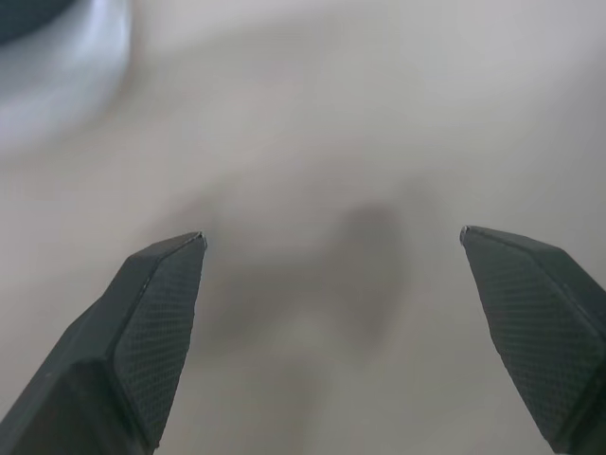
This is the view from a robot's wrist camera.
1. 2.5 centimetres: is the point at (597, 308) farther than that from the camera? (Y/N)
Y
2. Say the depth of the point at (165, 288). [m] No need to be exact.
0.07 metres
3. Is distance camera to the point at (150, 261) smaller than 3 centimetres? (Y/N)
N
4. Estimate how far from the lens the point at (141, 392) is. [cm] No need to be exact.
6 centimetres
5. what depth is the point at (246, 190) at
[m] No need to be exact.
0.13 metres
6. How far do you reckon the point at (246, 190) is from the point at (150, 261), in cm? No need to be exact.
6 centimetres
